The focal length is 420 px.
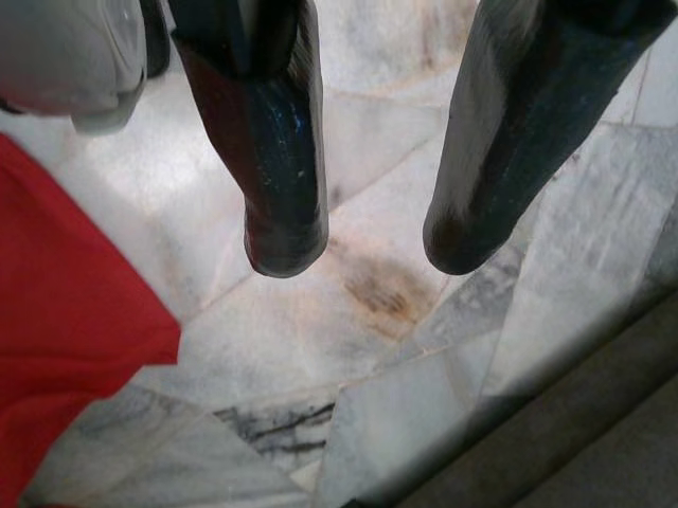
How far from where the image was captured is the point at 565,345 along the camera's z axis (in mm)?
815

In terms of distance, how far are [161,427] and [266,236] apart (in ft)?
2.297

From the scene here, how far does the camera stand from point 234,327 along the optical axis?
2.104ft

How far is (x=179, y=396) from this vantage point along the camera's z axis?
2.148 feet

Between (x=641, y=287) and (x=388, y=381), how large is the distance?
544mm

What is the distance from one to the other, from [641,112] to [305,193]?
84.6 centimetres

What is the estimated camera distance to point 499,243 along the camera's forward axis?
3.33 inches

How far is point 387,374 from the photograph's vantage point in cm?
73.1

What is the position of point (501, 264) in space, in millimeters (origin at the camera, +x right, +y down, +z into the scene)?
(277, 8, 719)

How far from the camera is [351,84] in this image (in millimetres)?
568

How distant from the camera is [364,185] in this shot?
61.8 cm

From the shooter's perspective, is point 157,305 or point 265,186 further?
point 157,305

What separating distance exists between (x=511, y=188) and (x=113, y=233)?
0.597m

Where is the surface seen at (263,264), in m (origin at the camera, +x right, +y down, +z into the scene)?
(-0.017, 0.001, 0.093)

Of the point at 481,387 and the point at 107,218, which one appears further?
the point at 481,387

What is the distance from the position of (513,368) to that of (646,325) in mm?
237

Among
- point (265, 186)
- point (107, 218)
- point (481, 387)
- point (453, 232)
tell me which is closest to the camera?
point (265, 186)

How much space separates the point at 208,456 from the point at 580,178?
0.790m

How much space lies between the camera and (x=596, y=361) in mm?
713

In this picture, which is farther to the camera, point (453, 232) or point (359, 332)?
point (359, 332)

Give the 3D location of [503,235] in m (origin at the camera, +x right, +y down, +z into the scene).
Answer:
(0.031, -0.005, 0.081)

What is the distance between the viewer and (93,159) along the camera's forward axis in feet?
1.727

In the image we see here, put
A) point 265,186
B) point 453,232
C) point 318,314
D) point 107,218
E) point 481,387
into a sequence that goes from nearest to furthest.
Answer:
point 265,186 → point 453,232 → point 107,218 → point 318,314 → point 481,387
